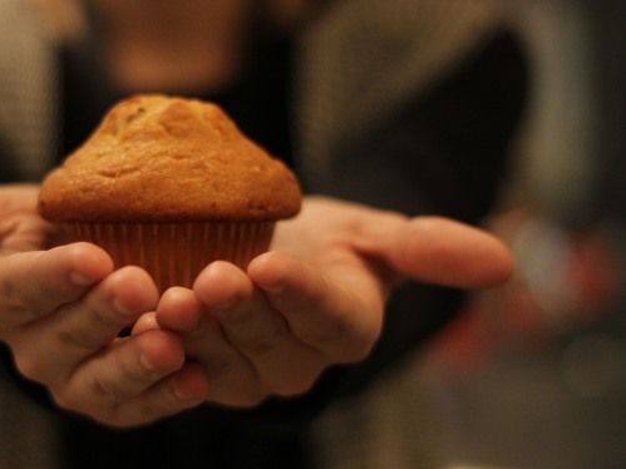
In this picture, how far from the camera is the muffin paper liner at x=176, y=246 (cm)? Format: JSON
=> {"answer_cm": 44.8}
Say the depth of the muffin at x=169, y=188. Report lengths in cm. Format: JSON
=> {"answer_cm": 43.7}
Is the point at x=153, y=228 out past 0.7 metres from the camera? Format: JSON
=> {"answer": false}
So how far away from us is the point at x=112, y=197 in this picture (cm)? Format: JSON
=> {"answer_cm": 44.0}
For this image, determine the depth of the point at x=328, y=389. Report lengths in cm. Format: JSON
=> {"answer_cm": 45.0}
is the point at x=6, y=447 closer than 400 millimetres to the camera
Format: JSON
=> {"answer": false}
